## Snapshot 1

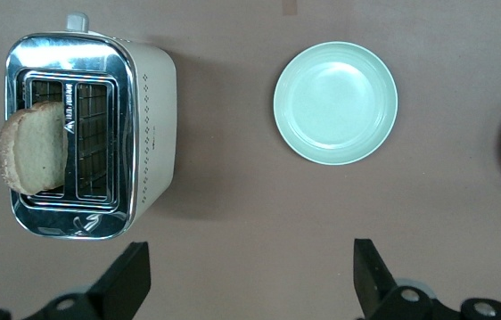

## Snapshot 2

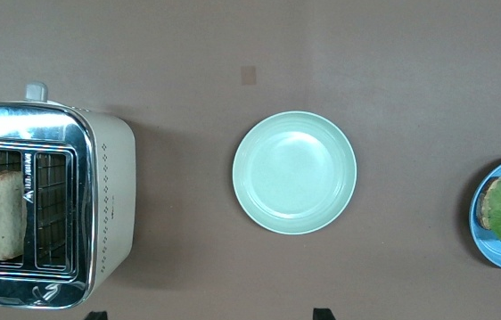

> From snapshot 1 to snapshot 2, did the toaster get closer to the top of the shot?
No
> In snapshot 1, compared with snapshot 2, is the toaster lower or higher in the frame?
Higher
